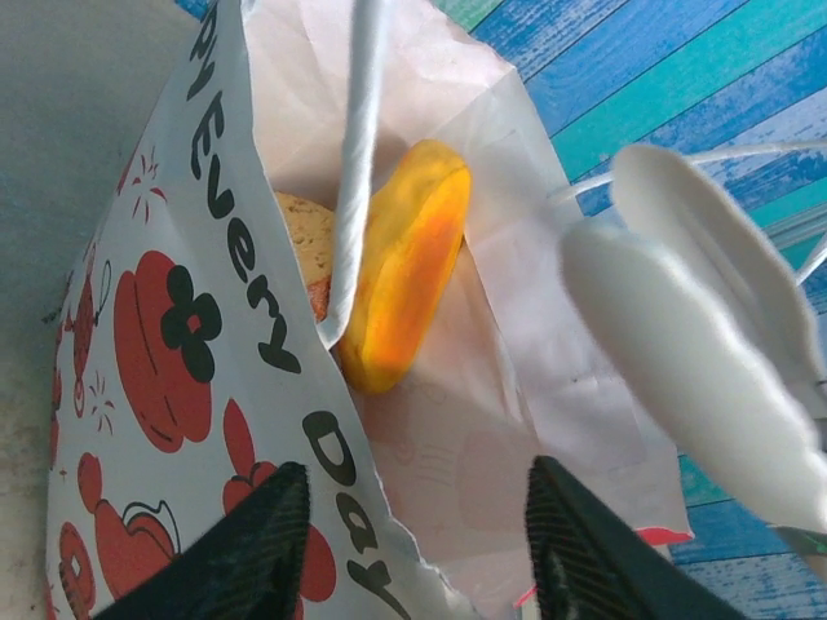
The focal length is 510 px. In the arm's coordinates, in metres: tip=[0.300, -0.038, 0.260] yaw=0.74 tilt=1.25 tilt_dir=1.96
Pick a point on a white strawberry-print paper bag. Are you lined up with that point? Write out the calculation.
White strawberry-print paper bag: pixel (199, 381)
Spot straight below the gripper: (57, 597)
Error right in the image ≈ -0.026 m, after correcting for the viewing angle (in raw pixels, the point is right of the landing spot)
Error up in the image ≈ 0.033 m
Image right, in the arm's axes = (cos(yaw), sin(yaw)) = (cos(0.74), sin(0.74)) = (0.738, 0.674)
Image up, in the arm's axes = (-sin(yaw), cos(yaw)) = (-0.674, 0.738)
Move = error right · image right + error up · image up = -0.026 · (0.738, 0.674) + 0.033 · (-0.674, 0.738) = (-0.041, 0.007) m
Goal = tip + move = (0.300, -0.038) + (-0.041, 0.007) = (0.259, -0.031) m
Length of the move = √((-0.041)² + 0.007²) = 0.042 m
Lined up (within 0.02 m)? 0.042 ≥ 0.02, so no
